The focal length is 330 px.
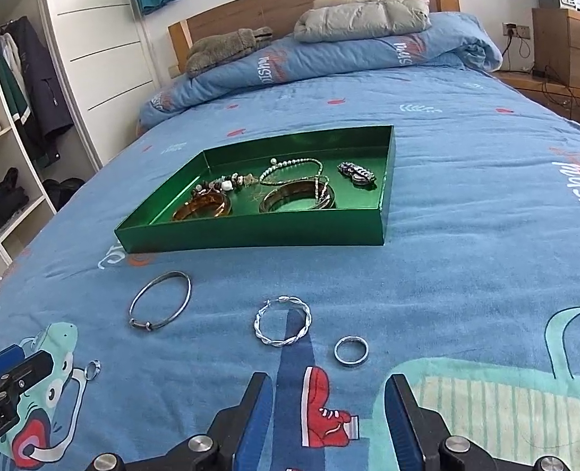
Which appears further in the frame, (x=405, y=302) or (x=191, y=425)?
(x=405, y=302)

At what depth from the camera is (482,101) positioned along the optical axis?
62.1cm

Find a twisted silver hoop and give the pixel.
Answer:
(282, 328)

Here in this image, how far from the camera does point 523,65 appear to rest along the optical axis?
1.313m

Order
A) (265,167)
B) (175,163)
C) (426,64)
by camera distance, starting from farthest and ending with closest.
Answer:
(426,64) → (175,163) → (265,167)

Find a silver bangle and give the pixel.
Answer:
(160, 301)

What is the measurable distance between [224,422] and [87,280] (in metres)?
0.365

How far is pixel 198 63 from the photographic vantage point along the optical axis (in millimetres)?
1285

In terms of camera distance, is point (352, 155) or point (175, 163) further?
point (175, 163)

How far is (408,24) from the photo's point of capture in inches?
40.66

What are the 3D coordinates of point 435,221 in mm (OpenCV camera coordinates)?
(126, -16, 268)

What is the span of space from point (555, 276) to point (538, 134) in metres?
0.374

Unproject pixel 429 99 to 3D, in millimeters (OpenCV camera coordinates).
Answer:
(309, -330, 668)

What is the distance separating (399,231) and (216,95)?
1311 millimetres

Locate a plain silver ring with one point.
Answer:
(351, 351)

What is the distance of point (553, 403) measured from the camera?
11.6 cm

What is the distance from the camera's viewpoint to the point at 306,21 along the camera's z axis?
1141 mm

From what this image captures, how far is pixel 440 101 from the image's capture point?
2.104 ft

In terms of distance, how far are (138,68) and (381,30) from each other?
1.429 meters

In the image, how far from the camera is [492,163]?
0.338m

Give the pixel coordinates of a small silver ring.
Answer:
(91, 370)

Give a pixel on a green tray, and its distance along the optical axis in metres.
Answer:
(268,240), 0.288 metres
